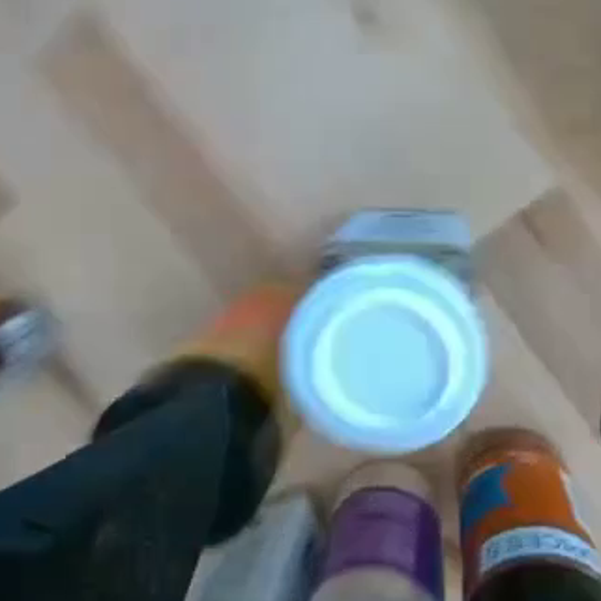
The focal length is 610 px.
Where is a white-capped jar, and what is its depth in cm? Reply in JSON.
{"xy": [384, 356], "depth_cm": 13.2}
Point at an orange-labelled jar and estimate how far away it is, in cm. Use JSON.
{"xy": [517, 508], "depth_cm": 19.3}
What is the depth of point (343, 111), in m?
0.22
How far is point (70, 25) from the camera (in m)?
0.23
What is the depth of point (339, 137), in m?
0.23
